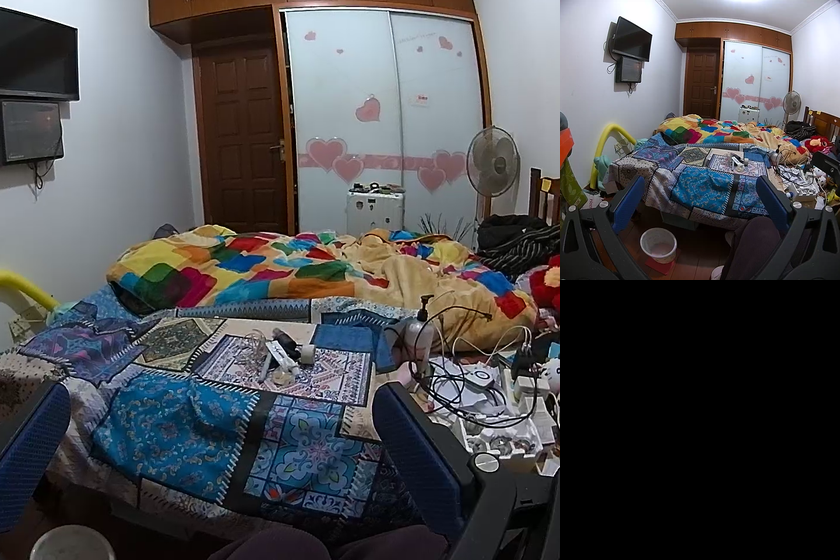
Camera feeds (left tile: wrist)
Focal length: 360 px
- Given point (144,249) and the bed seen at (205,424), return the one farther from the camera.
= point (144,249)
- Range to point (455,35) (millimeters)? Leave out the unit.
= 1912
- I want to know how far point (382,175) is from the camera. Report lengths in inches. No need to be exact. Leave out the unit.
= 92
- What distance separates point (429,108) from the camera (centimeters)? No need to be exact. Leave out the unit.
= 214
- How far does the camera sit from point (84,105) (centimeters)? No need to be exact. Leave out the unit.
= 158
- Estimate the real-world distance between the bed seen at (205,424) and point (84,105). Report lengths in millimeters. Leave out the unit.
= 1830
